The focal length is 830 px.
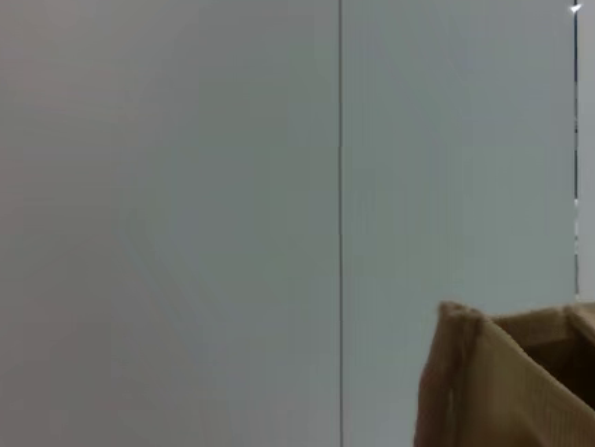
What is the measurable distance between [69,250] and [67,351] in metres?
0.056

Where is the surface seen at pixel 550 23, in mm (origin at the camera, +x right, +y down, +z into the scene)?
(260, -206, 871)

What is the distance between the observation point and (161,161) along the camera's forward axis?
50.6 cm

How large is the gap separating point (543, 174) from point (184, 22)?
47.5 centimetres

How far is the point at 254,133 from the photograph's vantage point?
1.847ft

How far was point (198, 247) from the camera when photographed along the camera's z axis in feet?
1.731

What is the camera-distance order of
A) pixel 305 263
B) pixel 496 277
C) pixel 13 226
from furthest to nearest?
1. pixel 496 277
2. pixel 305 263
3. pixel 13 226

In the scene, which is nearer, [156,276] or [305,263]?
[156,276]

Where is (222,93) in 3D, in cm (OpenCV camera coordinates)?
(-4.9, -8.5, 54.2)

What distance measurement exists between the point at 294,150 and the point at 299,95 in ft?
0.131

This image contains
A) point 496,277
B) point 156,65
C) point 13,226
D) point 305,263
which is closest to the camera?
point 13,226

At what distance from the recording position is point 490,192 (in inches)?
30.92

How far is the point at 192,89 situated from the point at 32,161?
12.1 centimetres

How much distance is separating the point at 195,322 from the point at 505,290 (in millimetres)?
382

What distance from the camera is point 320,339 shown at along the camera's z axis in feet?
2.012

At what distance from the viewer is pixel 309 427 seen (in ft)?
1.983

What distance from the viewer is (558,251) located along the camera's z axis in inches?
34.83

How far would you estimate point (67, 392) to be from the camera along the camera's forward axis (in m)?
0.461

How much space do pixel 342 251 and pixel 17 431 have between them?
27.8 cm

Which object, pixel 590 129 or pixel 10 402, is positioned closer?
pixel 10 402

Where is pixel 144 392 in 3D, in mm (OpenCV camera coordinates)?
(-91, 101, 498)

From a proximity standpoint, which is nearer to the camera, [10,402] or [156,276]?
[10,402]

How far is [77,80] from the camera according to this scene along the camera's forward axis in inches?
18.23
